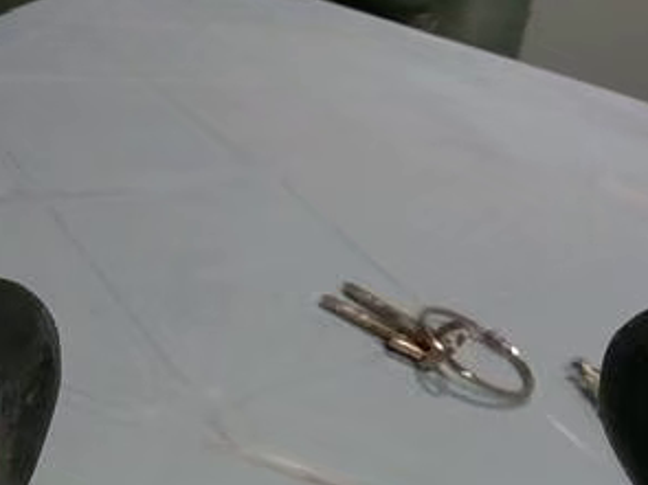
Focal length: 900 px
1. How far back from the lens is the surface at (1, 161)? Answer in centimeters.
32.2
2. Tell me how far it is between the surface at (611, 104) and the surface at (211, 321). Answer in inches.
26.5
